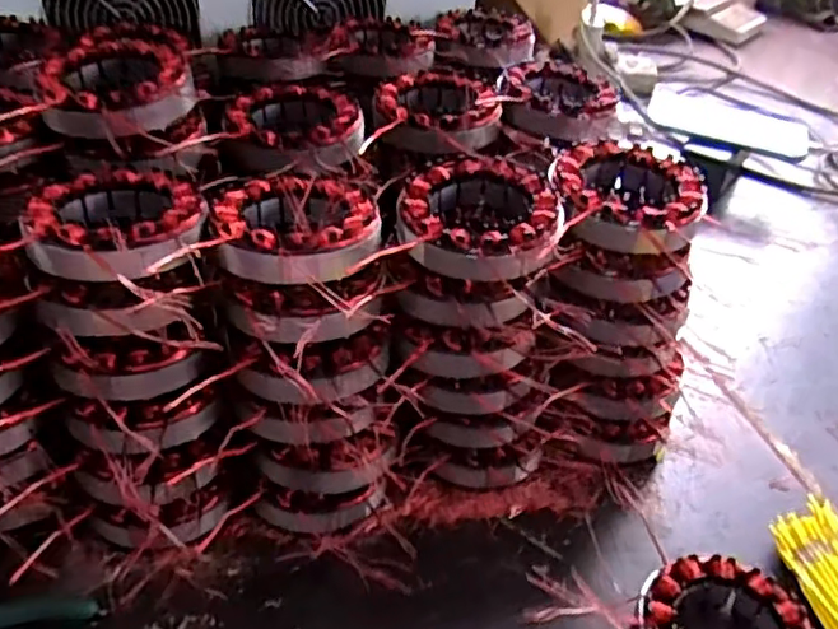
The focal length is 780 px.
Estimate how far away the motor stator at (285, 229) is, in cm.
40.7
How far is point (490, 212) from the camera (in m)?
0.407
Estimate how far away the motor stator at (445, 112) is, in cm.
54.4
